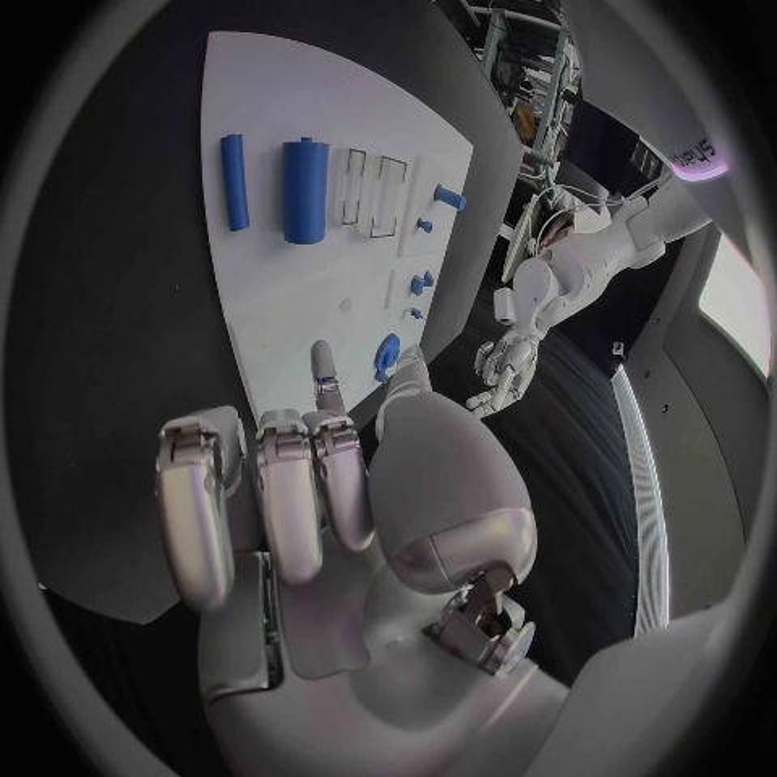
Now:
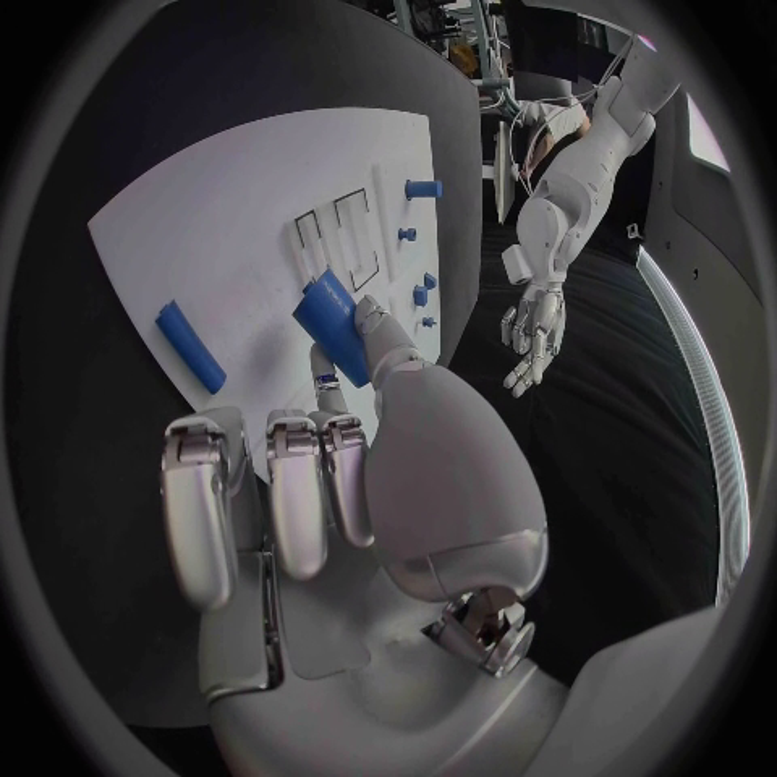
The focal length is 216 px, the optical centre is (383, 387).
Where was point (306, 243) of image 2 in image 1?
[350, 172]
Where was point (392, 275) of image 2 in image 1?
[401, 251]
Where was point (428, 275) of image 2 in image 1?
[428, 274]
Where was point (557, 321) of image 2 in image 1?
[526, 369]
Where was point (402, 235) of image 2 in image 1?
[420, 224]
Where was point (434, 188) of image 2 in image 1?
[458, 201]
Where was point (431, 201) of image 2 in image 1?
[452, 211]
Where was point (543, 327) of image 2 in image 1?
[512, 366]
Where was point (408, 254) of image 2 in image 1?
[419, 243]
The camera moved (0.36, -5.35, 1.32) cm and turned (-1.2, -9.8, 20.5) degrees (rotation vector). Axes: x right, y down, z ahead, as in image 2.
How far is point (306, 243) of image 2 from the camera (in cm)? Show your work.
Match in image 1: (350, 172)
Lens distortion: too large to triangulate
Depth ≈ 14.8 cm
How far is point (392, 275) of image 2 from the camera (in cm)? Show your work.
Match in image 1: (401, 251)
Lens distortion: too large to triangulate
Depth ≈ 25.6 cm
